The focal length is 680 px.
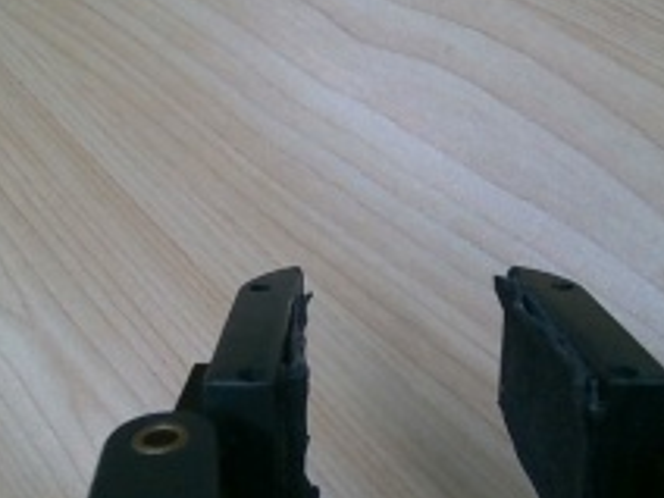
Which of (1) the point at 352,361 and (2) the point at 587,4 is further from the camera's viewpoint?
(2) the point at 587,4

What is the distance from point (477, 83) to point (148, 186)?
0.085 m

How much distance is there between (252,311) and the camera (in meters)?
0.090

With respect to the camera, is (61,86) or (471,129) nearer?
(471,129)

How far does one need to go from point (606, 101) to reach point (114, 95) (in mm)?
125

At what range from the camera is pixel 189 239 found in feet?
0.535

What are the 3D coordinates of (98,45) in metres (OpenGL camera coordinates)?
(-0.065, 0.056, -0.192)

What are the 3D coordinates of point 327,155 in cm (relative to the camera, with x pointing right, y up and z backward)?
(-0.1, 2.3, -16.6)

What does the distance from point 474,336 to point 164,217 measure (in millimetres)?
79

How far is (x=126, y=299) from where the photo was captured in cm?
16.0

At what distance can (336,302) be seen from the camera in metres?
0.150

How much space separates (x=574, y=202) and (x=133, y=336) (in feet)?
0.341

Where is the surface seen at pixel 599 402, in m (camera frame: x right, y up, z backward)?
(0.028, -0.016, -0.070)

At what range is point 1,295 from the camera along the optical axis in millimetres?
166

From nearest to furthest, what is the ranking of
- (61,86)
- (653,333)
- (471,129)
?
(653,333)
(471,129)
(61,86)

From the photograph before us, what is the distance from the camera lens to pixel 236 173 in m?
0.168

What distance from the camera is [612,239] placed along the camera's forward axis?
0.477 feet

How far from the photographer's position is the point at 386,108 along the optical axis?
16.8cm

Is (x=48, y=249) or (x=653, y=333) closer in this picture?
(x=653, y=333)

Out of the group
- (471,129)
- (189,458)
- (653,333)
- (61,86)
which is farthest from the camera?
(61,86)

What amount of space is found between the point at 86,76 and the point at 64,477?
0.347 ft

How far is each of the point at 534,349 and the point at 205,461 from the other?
0.043m

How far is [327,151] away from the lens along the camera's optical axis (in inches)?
6.54
